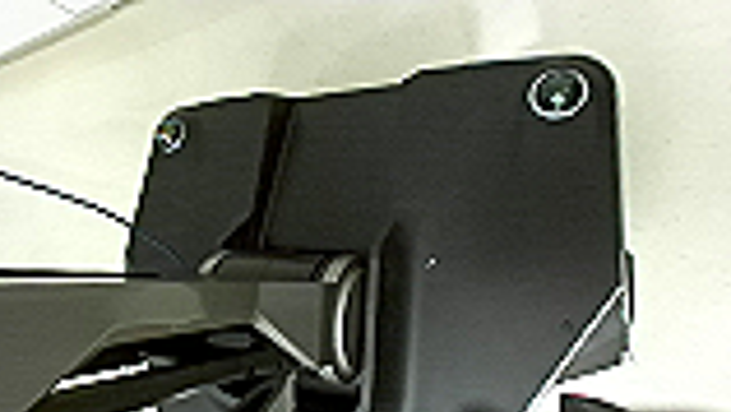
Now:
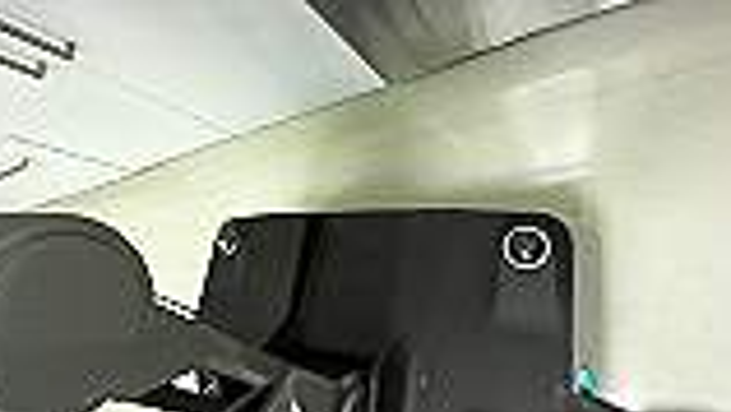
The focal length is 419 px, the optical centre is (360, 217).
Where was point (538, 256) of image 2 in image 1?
[575, 101]
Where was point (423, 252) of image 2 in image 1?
[426, 113]
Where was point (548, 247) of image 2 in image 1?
[585, 90]
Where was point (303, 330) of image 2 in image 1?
[272, 229]
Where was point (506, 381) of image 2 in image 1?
[537, 250]
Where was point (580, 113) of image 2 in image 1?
out of view
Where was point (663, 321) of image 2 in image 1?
[673, 209]
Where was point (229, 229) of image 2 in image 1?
[173, 119]
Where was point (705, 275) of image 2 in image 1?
[717, 157]
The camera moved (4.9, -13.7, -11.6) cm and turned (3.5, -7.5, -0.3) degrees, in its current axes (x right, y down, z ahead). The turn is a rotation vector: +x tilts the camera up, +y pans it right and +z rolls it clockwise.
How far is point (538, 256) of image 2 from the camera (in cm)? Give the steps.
Same point in image 1: (575, 101)
Lens distortion: small
With the camera's turn undone = (575, 101) rotated by (-3.5, 7.5, 0.3) degrees = (646, 121)
Parallax in y = 121 − 256 = -135 px
Pixels from centre = 121 − 217 = -96 px
Depth = (focal length × move down − pixels from centre × move ahead) / parallax = (419 × (-13.7) − (-96) × (-11.6)) / (-135) = (-5740.3 − 1113.6) / (-135) = -6853.9 / (-135) = 50.8 cm
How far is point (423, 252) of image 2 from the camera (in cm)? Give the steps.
Same point in image 1: (426, 113)
Lens distortion: small
With the camera's turn undone = (426, 113) rotated by (-3.5, 7.5, 0.3) degrees = (483, 138)
Parallax in y = 138 − 252 = -114 px
Pixels from centre = 138 − 217 = -79 px
Depth = (focal length × move down − pixels from centre × move ahead) / parallax = (419 × (-13.7) − (-79) × (-11.6)) / (-114) = (-5740.3 − 916.4) / (-114) = -6656.7 / (-114) = 58.4 cm
